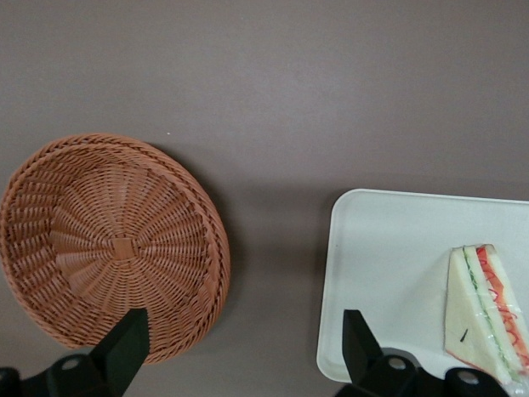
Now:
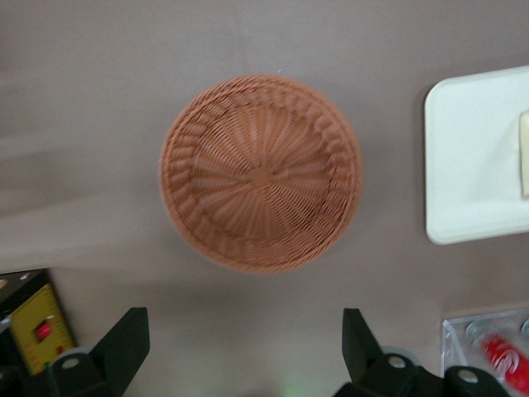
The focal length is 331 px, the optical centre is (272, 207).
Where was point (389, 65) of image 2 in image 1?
[296, 156]
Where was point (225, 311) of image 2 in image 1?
hidden
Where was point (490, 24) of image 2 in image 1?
[424, 136]
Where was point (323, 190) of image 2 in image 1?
[195, 281]
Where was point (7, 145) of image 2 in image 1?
out of view
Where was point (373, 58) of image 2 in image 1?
[279, 143]
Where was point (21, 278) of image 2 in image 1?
out of view
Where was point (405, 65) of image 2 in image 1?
[316, 160]
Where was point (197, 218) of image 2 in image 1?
[43, 278]
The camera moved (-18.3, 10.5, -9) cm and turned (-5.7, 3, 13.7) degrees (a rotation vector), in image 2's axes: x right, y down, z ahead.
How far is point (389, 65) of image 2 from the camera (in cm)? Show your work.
In image 1: (296, 156)
Lens distortion: small
Corrected for the turn = (296, 156) rotated by (5.7, -3, -13.7) degrees = (262, 120)
Disparity in x = 262 - 389 = -127 px
Pixels from centre = 262 - 272 = -10 px
Depth = (focal length · move right - pixels from centre · move ahead) / disparity = (331 · (-18.3) - (-10) · (-9)) / (-127) = (-6057.3 - 90) / (-127) = -6147.3 / (-127) = 48.4 cm
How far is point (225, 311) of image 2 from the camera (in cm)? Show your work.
In image 1: hidden, so can't triangulate
Depth ≈ 60.8 cm
